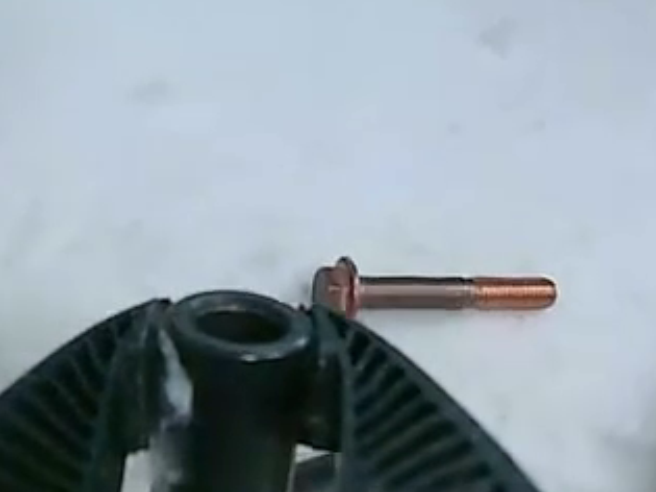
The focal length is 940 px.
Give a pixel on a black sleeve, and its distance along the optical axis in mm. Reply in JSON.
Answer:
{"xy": [230, 455], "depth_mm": 114}

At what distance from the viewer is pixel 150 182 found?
0.298m

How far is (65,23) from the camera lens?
346 mm

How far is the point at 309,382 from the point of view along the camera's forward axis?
113 millimetres

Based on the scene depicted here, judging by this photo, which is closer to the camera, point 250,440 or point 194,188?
point 250,440

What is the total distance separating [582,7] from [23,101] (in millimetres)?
242

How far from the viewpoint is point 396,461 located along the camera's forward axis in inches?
3.81

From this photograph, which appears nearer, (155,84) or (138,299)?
(138,299)

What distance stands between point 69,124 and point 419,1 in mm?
164

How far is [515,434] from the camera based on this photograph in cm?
25.7

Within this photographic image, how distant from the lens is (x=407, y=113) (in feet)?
1.123

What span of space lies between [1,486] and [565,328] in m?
0.220

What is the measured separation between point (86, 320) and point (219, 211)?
58 millimetres

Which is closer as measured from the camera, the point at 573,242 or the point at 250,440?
the point at 250,440

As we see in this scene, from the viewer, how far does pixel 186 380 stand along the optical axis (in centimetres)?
11.2

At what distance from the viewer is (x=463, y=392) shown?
26.4 centimetres

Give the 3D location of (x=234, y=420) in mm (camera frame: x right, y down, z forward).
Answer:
(-11, 20, 111)

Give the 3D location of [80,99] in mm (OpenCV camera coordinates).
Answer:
(-86, -51, 319)
